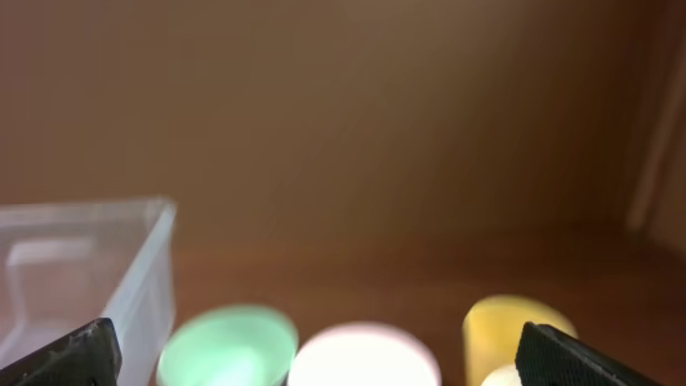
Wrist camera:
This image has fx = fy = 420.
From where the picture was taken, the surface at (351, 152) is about 61.7 centimetres away.
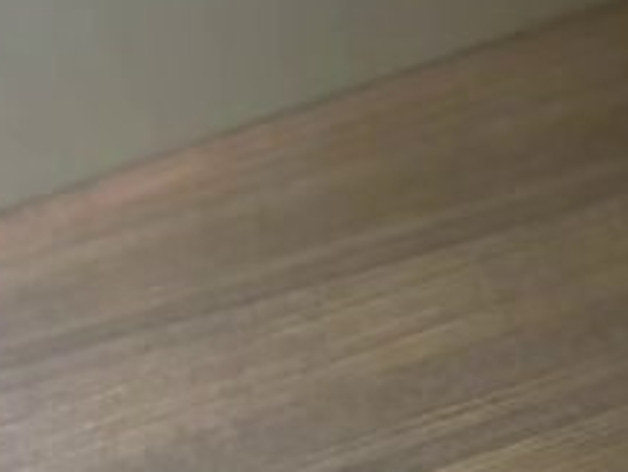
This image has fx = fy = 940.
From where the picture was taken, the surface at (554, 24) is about 57.8 centimetres away.
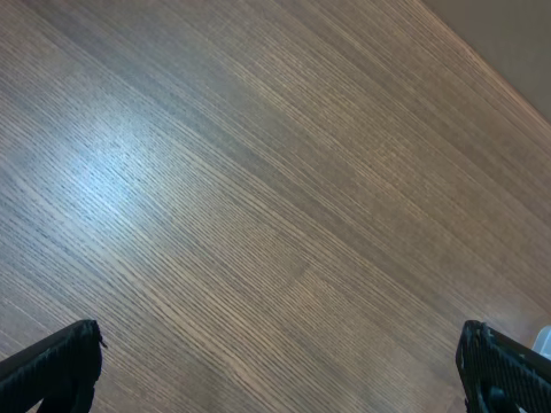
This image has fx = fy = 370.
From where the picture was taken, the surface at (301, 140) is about 31.0 centimetres away.
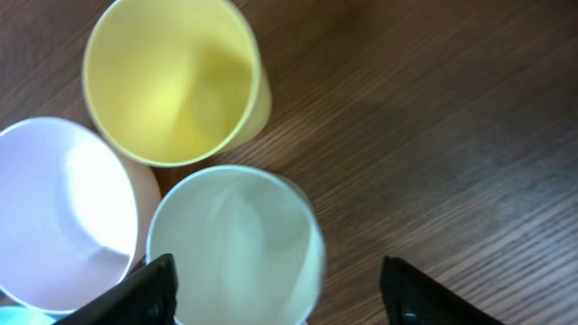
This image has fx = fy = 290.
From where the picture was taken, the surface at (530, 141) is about 17.7 centimetres away.
